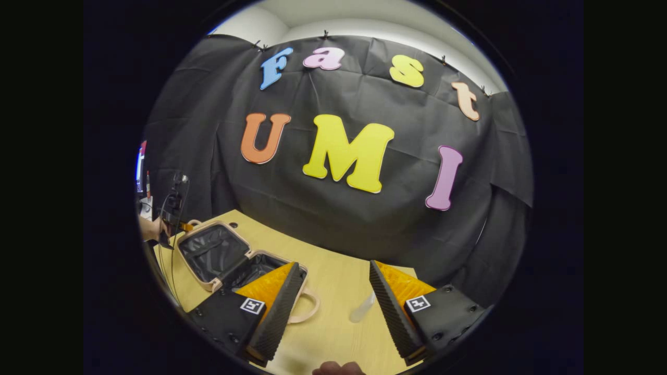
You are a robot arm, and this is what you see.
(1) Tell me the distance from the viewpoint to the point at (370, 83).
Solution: approximately 62.7 cm
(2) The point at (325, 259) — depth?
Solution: approximately 70.9 cm
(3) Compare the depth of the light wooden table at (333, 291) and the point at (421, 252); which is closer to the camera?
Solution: the light wooden table at (333, 291)
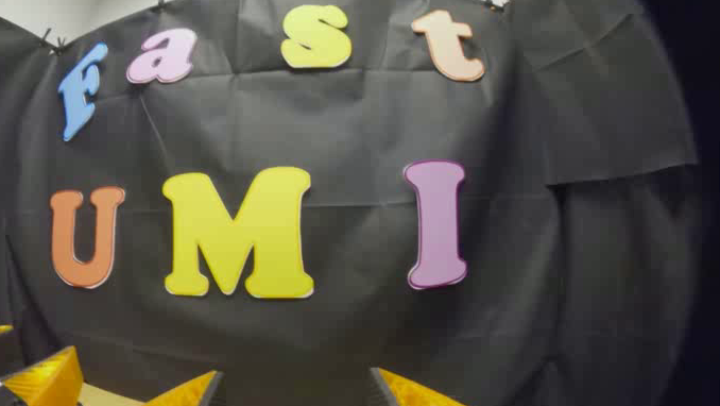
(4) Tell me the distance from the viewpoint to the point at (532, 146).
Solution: approximately 92.0 cm
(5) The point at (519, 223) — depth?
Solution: approximately 85.3 cm
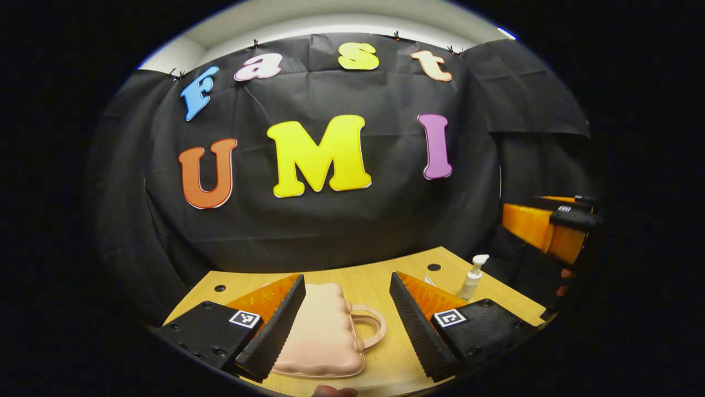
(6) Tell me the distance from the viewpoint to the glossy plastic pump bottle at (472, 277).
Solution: approximately 33.1 cm
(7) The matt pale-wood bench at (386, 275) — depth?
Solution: approximately 58.3 cm
